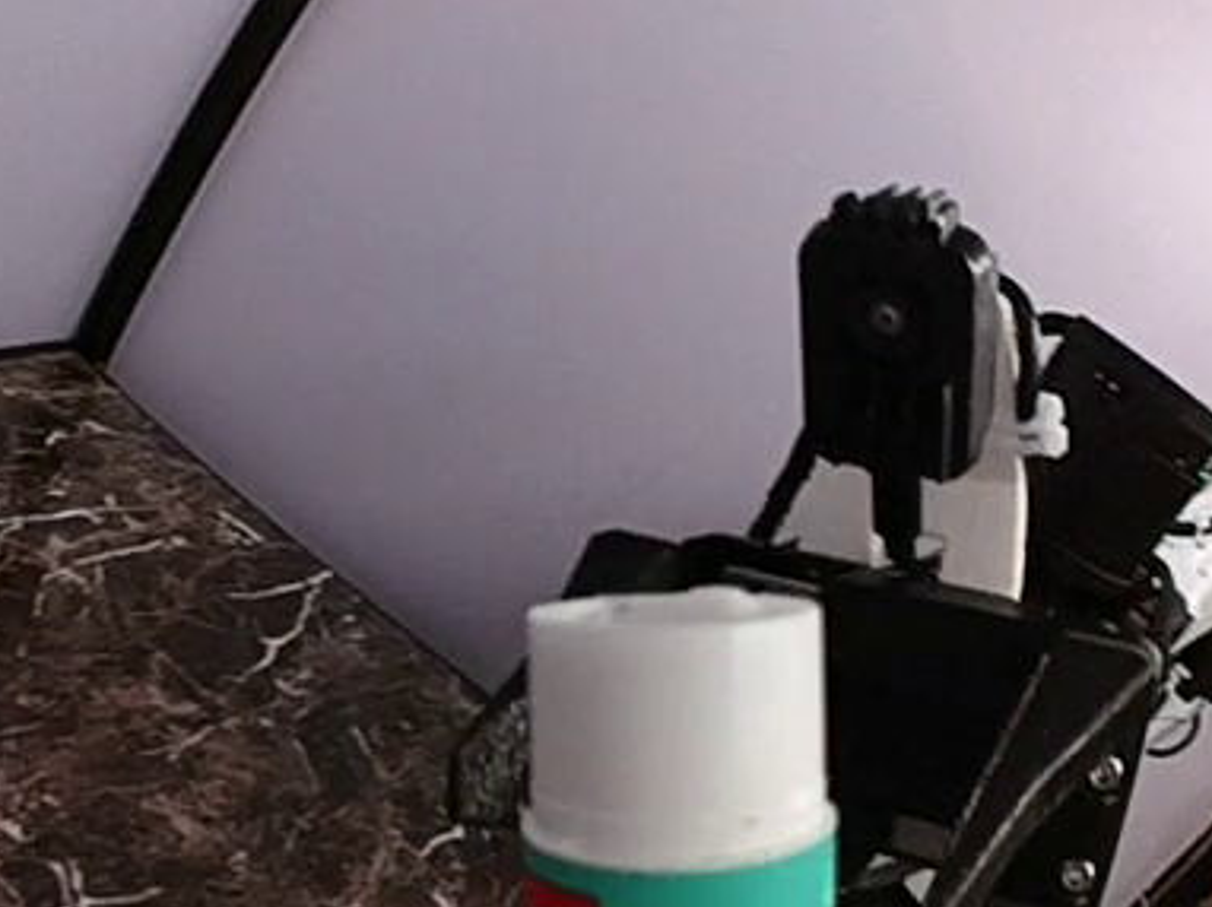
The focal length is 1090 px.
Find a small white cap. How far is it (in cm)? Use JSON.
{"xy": [677, 705], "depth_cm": 6.8}
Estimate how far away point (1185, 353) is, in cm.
72.0
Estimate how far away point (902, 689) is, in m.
0.21
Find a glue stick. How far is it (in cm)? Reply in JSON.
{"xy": [677, 832], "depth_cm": 6.8}
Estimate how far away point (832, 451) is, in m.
0.22
